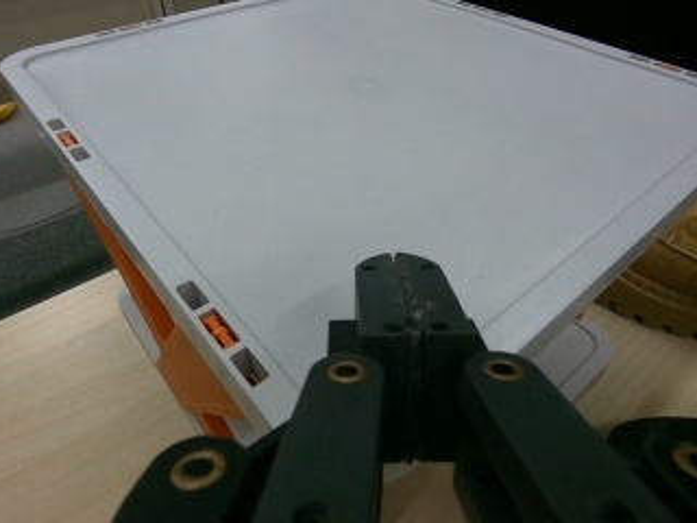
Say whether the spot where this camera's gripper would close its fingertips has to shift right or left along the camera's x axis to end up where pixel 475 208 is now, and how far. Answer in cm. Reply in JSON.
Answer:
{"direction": "right", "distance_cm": 2.8}

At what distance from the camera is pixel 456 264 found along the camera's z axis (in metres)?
0.12

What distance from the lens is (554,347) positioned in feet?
0.98

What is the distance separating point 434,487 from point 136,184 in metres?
0.20

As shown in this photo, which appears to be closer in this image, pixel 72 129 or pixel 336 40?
pixel 72 129

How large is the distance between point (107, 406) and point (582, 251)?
0.892 feet

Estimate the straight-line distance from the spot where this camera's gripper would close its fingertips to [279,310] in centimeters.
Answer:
2.8

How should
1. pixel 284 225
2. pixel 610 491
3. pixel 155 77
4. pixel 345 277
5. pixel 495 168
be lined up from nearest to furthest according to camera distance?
1. pixel 610 491
2. pixel 345 277
3. pixel 284 225
4. pixel 495 168
5. pixel 155 77

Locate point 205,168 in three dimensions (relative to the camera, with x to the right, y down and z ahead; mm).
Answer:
(-48, -31, 160)

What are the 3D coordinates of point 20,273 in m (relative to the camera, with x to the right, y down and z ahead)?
(-0.839, 0.031, 1.217)

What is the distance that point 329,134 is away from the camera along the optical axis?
178 mm

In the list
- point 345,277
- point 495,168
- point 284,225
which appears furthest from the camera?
point 495,168

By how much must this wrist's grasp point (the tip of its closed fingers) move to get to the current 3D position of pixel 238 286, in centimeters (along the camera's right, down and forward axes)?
(-3.9, -0.1, 0.6)

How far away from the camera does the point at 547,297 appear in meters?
0.10

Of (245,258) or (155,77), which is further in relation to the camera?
(155,77)

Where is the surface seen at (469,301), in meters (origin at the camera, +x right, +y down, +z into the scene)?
(0.026, 0.009, 0.101)

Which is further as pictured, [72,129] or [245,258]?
[72,129]

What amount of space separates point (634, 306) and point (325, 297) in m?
0.29

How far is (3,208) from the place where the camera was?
4.611ft

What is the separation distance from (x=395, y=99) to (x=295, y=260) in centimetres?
10.3

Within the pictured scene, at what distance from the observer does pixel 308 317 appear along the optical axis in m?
0.11

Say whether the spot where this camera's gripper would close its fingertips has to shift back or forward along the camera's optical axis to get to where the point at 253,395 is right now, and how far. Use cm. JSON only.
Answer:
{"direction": "back", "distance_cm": 2.6}

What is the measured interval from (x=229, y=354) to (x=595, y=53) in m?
0.23

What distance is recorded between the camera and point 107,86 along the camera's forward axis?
0.668 feet

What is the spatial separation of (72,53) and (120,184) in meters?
0.13

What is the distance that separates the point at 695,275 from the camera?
287mm

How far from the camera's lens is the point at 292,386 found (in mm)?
84
